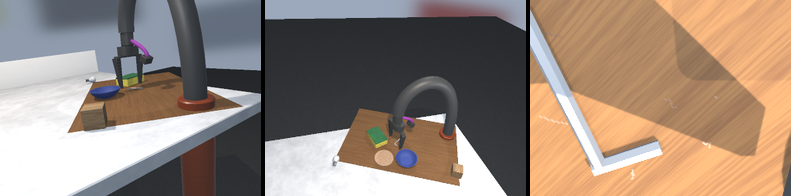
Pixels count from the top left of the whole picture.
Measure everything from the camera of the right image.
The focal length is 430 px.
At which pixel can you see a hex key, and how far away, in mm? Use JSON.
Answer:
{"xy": [571, 104], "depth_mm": 109}

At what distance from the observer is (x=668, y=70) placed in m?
0.113

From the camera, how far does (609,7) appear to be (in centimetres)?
10.1

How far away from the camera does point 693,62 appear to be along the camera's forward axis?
0.113 m

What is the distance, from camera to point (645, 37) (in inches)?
4.20

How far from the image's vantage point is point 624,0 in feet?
0.330

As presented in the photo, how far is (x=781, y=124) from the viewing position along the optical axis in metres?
0.128

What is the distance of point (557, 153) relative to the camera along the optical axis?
0.122 meters

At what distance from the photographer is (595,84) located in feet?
0.366

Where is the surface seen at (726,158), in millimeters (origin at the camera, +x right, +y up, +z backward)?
(19, -17, -132)

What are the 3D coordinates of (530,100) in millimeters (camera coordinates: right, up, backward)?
(-34, -1, -111)
